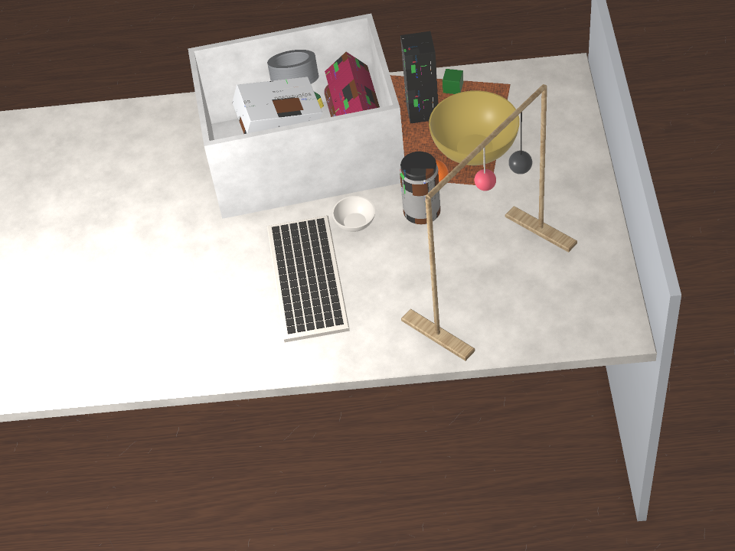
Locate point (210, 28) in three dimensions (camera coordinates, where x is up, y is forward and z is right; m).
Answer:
(0.771, 4.272, -0.492)

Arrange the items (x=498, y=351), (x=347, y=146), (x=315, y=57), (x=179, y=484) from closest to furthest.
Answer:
(x=498, y=351)
(x=347, y=146)
(x=315, y=57)
(x=179, y=484)

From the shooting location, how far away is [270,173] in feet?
9.263

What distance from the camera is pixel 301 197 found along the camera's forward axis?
289.7 centimetres

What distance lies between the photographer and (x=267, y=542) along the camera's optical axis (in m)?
3.129

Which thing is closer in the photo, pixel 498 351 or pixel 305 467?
pixel 498 351

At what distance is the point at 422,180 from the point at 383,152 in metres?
0.144

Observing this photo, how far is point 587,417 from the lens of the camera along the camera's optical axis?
3268 millimetres

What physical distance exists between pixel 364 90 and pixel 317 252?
1.215ft

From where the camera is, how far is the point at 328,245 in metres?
2.807

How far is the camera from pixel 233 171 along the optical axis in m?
2.800

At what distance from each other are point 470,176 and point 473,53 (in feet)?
4.178

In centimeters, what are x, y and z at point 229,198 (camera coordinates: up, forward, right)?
(16.1, 285.7, -28.9)

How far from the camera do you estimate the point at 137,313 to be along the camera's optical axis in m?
2.758

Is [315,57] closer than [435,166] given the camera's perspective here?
No

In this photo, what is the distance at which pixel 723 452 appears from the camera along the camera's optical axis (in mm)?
3178

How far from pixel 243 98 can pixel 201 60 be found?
0.234 meters
